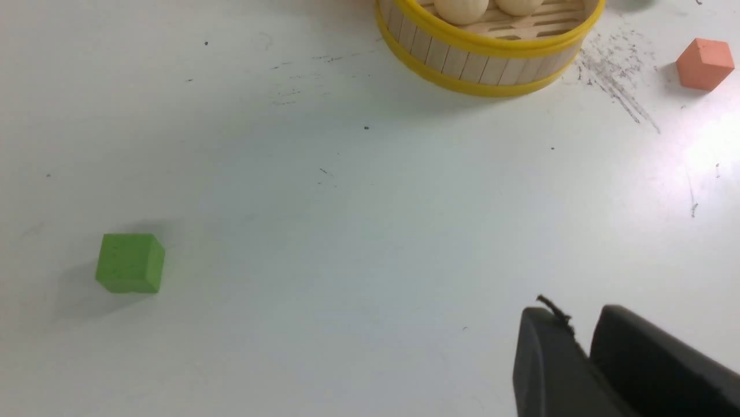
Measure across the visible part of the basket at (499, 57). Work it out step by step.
Actual span ≈ 18.2 cm
Edges: (389, 48), (580, 48)
Span in the image = 580 - 389 = 191 px
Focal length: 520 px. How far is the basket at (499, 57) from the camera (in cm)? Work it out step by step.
Depth = focal length × actual span / span in the image = 520 × 18.2 / 191 = 49.5 cm
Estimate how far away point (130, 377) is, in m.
0.371
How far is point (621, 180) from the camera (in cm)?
48.7
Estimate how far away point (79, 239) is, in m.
0.414
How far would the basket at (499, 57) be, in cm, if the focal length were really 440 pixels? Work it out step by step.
Depth = focal length × actual span / span in the image = 440 × 18.2 / 191 = 41.9 cm
